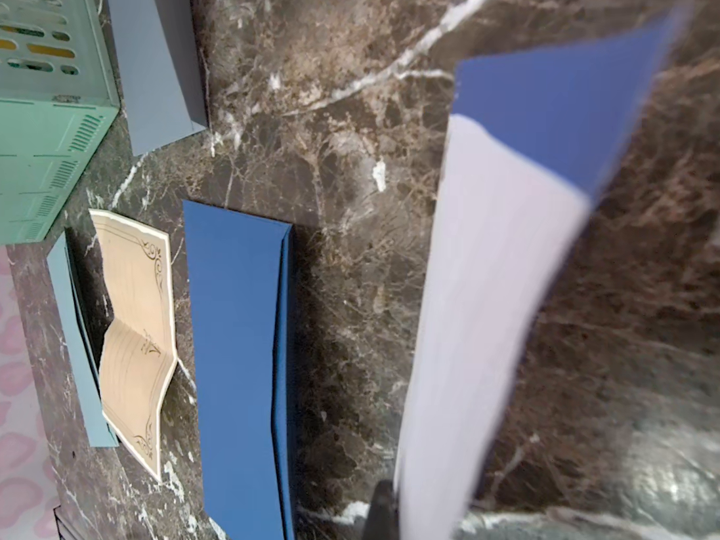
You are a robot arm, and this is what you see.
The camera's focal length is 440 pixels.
> depth check: the spot at <687, 304> beyond the spot at <46, 343>?
[A] Yes [B] No
[B] No
> How far off is the spot at <189, 493> from whoever took this picture?
[A] 0.374 m [B] 0.153 m [C] 0.585 m [D] 0.239 m
[A] 0.374 m
> What's the straight distance from the spot at <4, 493> over to the spot at <272, 235>?
[A] 0.216 m [B] 0.840 m [C] 1.659 m [D] 0.426 m
[B] 0.840 m
